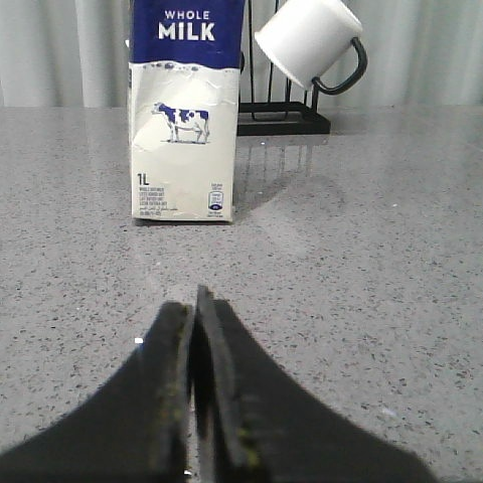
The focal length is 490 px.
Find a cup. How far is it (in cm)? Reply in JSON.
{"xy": [307, 35], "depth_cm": 52.6}
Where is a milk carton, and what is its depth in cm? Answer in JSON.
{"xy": [184, 40], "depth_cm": 31.3}
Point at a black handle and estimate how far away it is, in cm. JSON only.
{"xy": [363, 60], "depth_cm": 54.0}
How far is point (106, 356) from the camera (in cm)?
23.2
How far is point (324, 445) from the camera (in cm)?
6.2
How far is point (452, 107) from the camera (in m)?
0.755
